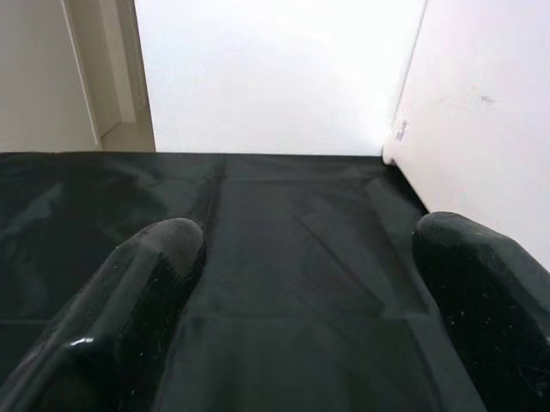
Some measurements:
Question: How far apart are the spot at pixel (394, 100) and the spot at pixel (345, 20) in real space, point to point?
Answer: roughly 5.0 inches

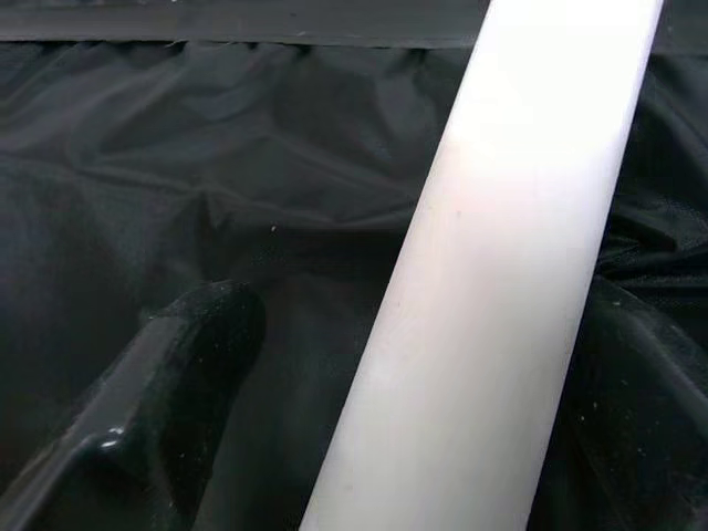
Question: How far apart are the spot at pixel (240, 346) and the spot at pixel (373, 444) in real space, point to point?
Answer: roughly 1.2 inches

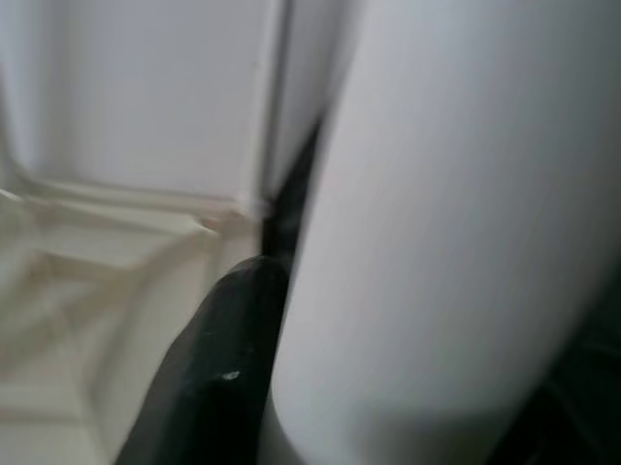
Question: How far apart are the spot at pixel (254, 437) and the spot at pixel (573, 102) in real space, point to point?
Answer: roughly 2.4 inches

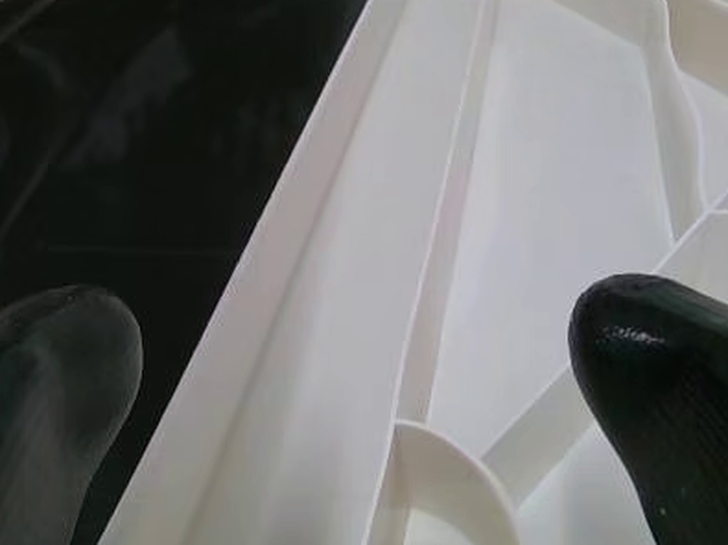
Question: How far apart are the spot at pixel (74, 378) and the spot at pixel (74, 81) in real space, point to point?
Answer: roughly 15.3 inches

